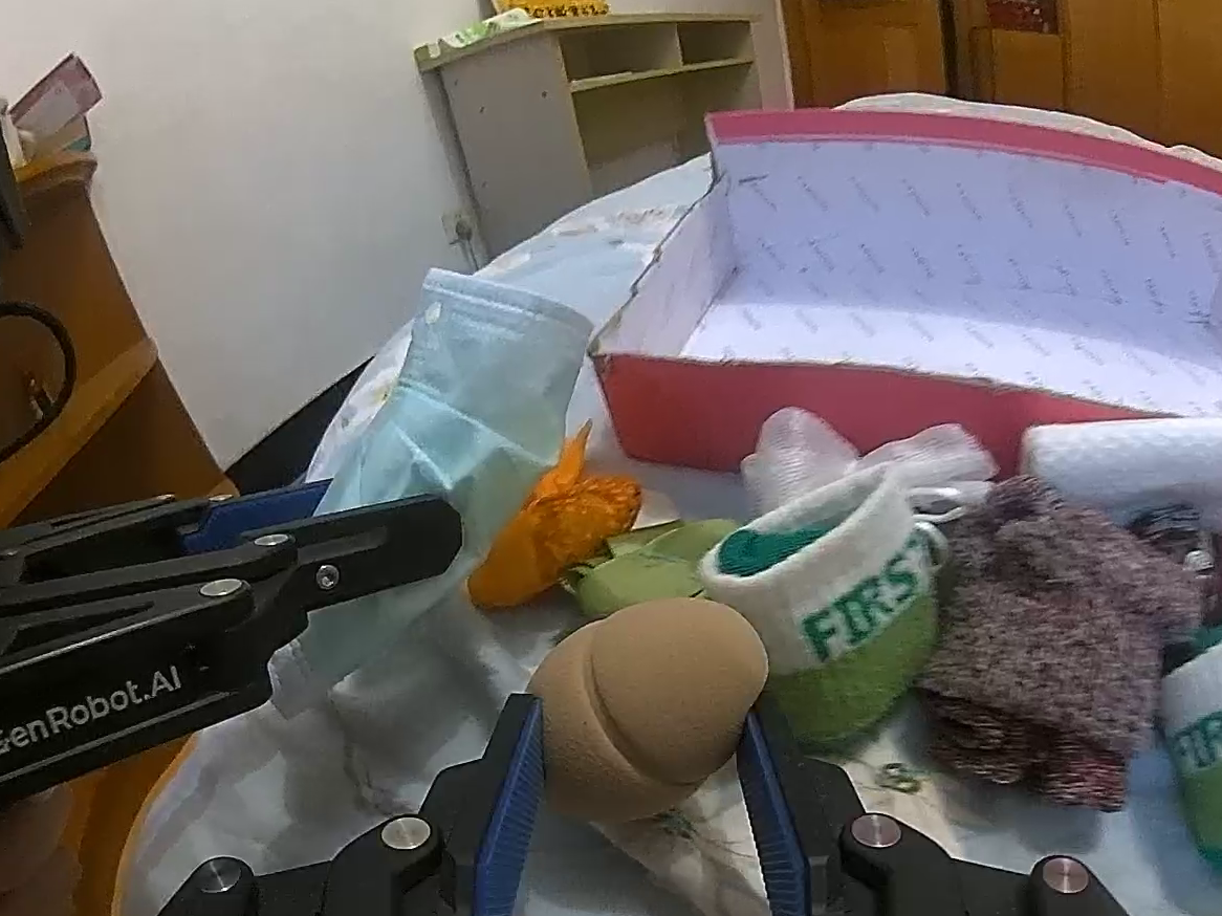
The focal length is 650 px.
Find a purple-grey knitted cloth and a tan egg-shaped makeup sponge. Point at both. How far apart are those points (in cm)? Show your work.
Purple-grey knitted cloth: pixel (1054, 638), depth ≈ 12.0 cm
Tan egg-shaped makeup sponge: pixel (646, 701), depth ≈ 10.9 cm
Offset in the image plane ≈ 8.9 cm
Depth offset = 12.0 - 10.9 = 1.1 cm
Distance = √(offset in the image plane² + depth offset²) = √(8.9² + 1.1²) = 9.0 cm
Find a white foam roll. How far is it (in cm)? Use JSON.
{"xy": [1159, 458], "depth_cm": 12.7}
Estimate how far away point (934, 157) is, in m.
0.25
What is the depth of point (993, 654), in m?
0.13
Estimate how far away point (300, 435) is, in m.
1.28
